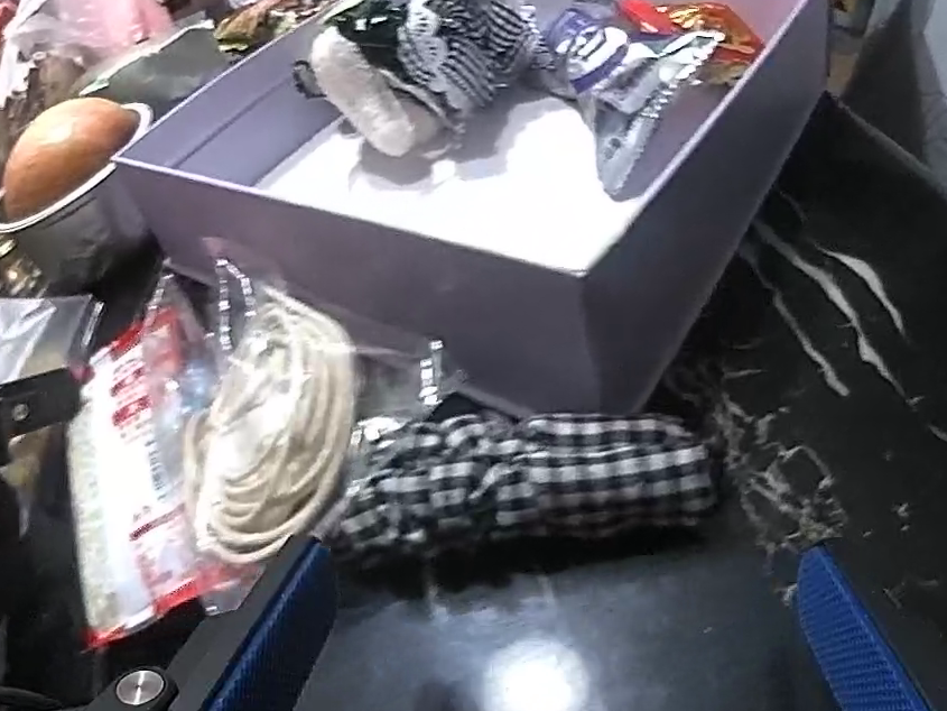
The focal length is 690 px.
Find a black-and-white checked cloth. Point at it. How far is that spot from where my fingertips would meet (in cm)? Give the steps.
Where the fingertips would meet: pixel (574, 542), depth ≈ 12.9 cm
Black-and-white checked cloth: pixel (447, 485), depth ≈ 14.3 cm
Ahead = object depth - fingertip depth = 14.3 - 12.9 = 1.4 cm
Right of the fingertips ≈ -2.7 cm
Down from the fingertips ≈ -0.8 cm
Total distance = √(ahead² + right² + down²) = √(1.4² + (-2.7)² + (-0.8)²) = 3.1 cm
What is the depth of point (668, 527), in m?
0.160
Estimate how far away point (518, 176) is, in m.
0.259
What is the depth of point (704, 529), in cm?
15.8
